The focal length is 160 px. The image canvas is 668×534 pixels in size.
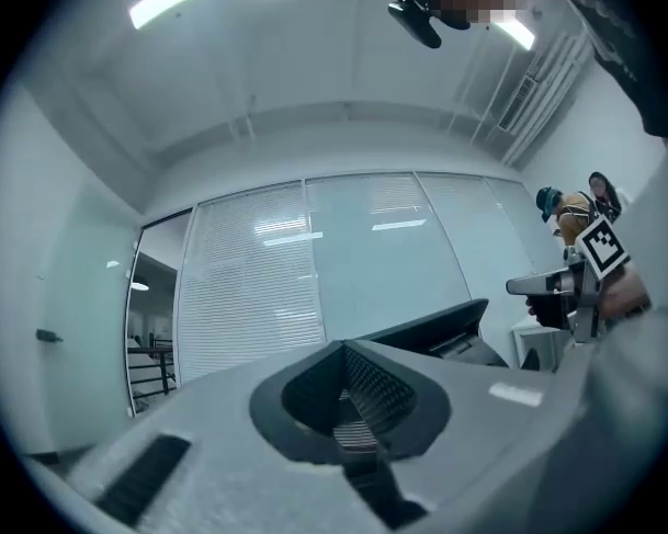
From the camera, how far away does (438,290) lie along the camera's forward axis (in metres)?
1.027

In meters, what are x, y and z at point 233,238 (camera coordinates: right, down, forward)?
(-0.775, -0.216, 1.148)

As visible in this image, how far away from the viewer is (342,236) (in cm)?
115.7

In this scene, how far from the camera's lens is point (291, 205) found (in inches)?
49.30

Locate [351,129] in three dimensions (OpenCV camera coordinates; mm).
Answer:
(212, -1677, 1658)

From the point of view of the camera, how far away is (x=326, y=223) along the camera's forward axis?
1.192 meters

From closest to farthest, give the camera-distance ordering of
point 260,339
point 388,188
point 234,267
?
point 260,339 < point 234,267 < point 388,188

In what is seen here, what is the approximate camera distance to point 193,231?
117.0cm

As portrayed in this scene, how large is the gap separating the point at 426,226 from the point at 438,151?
129.0 cm

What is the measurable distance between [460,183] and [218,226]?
2.398m

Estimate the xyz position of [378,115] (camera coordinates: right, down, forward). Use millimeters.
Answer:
(600, -2029, 1693)

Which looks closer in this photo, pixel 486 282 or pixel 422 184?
pixel 486 282

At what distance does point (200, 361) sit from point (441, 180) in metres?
2.573

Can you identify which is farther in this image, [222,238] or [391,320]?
[222,238]

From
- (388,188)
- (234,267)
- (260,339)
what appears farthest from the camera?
(388,188)

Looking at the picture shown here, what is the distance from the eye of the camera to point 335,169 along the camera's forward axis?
1390 mm

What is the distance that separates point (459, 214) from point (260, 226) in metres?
1.716

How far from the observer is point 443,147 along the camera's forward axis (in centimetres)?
163.4

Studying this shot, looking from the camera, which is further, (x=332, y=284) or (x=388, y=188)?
(x=388, y=188)

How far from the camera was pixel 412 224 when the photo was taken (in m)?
1.202

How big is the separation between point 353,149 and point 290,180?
78.2 centimetres

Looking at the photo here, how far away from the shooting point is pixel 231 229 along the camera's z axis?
1175 mm

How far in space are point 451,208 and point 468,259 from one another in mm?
503
